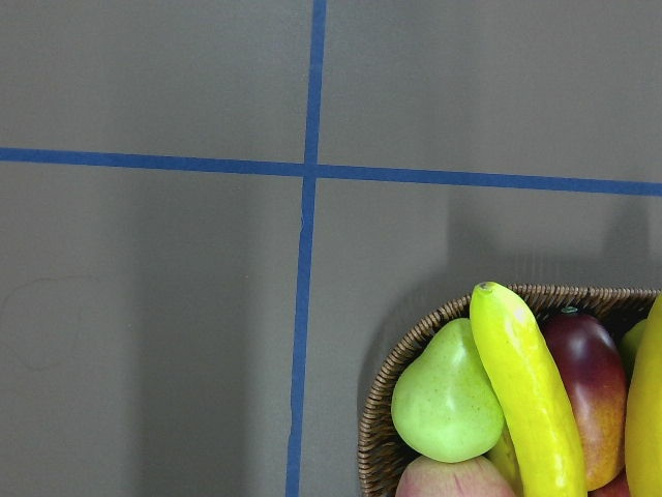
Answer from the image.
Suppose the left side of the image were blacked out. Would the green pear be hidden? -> no
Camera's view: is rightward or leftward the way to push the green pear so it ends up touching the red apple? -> rightward
